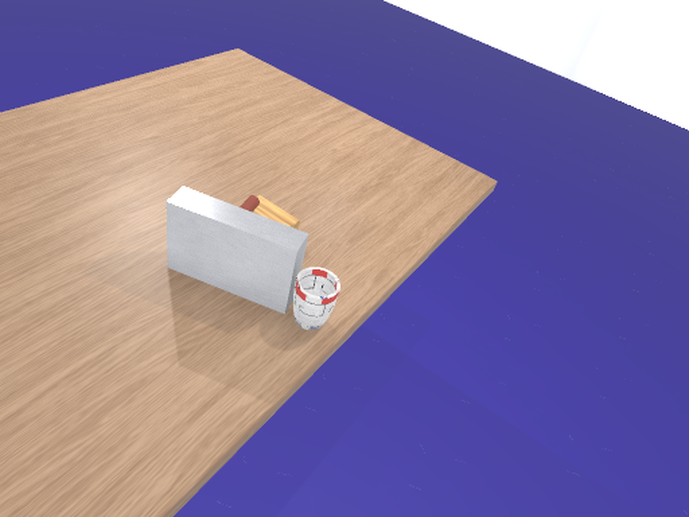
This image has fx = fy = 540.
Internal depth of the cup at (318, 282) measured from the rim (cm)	7.4cm
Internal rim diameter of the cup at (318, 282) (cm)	5.5cm
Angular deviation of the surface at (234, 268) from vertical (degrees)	0°
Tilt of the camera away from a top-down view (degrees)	49°
